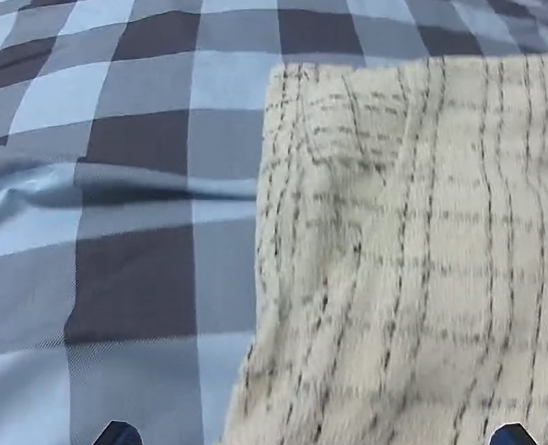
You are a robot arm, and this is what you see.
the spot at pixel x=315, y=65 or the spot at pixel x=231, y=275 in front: the spot at pixel x=231, y=275
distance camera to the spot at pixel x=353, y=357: 0.18 m
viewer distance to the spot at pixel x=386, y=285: 0.19 m
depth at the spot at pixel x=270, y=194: 0.26 m
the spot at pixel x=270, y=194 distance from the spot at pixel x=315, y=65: 0.15 m
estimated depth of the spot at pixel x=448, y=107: 0.26 m
